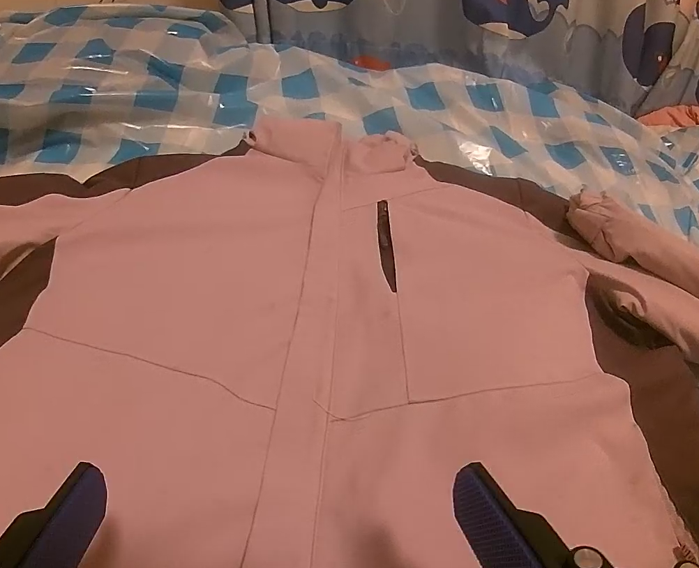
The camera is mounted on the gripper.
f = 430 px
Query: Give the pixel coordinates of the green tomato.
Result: I can't spot any green tomato.
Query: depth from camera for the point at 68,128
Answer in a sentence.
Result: The point at 68,128 sits 45.6 centimetres from the camera.
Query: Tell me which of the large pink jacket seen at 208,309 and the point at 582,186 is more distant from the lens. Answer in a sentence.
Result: Depth comparison of the large pink jacket seen at 208,309 and the point at 582,186: the farther is the point at 582,186.
